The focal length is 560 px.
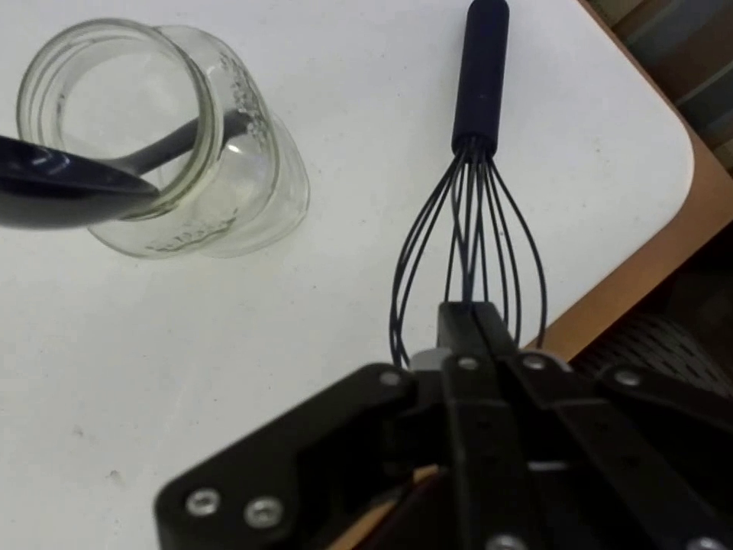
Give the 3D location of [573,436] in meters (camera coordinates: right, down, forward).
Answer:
(0.035, 0.028, 0.095)

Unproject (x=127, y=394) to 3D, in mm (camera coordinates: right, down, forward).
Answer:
(-152, 77, 359)

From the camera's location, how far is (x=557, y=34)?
0.35 m

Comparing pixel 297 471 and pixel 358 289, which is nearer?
pixel 297 471

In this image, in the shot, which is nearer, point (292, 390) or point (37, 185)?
point (37, 185)

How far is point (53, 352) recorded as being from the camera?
35.9 centimetres

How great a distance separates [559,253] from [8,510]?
389mm

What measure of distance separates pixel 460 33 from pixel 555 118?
7.9cm

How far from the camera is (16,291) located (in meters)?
0.36

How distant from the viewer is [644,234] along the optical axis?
34.8 cm

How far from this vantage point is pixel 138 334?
1.174ft

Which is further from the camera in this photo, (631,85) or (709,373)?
(709,373)

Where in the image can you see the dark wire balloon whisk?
(475, 145)

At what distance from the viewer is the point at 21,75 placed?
0.35 metres

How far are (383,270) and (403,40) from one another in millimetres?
144

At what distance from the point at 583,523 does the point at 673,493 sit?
0.01 metres

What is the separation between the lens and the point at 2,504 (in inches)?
14.29

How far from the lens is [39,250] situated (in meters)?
0.36
